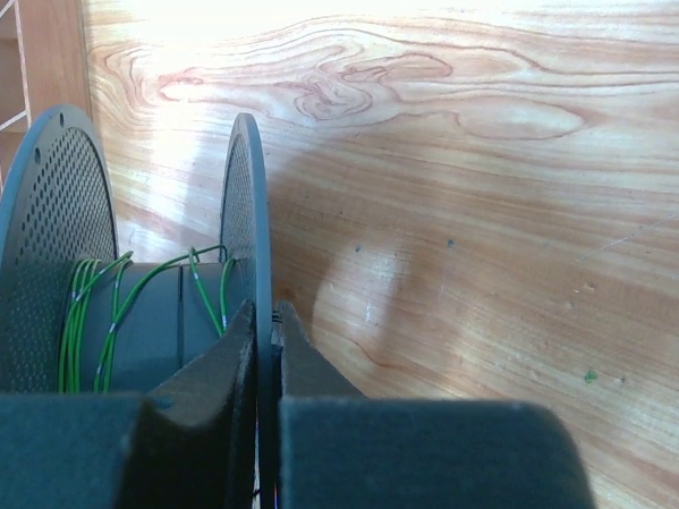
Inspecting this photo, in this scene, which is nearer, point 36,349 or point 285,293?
point 36,349

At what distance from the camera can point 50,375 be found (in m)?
0.142

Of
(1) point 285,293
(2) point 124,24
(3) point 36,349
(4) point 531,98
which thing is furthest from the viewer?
(2) point 124,24

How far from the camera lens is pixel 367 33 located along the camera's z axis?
0.698ft

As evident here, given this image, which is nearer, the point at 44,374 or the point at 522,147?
the point at 44,374

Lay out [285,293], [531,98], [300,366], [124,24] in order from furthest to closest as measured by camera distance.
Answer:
[124,24], [285,293], [531,98], [300,366]

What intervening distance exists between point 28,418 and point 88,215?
0.162 meters

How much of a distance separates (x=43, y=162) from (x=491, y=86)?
0.154 meters

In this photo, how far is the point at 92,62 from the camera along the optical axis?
1.216 feet

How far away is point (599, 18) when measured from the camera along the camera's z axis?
0.526 ft

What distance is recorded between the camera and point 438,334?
0.685 ft

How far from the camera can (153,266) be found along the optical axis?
0.585ft

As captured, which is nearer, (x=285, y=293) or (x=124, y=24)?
(x=285, y=293)

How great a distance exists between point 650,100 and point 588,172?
0.026 metres

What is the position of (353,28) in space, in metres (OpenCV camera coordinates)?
(0.006, -0.100, 0.217)

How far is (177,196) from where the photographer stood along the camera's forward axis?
0.317m

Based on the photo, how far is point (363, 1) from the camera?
0.212 meters

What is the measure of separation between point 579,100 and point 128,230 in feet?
1.029

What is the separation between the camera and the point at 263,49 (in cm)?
25.2

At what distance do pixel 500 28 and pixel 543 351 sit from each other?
0.117m

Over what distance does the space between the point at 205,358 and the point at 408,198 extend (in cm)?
13.5

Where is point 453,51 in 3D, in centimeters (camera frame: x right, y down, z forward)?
(4.3, -7.8, 19.0)

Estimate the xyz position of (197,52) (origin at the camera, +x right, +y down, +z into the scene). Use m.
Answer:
(-0.086, -0.122, 0.286)
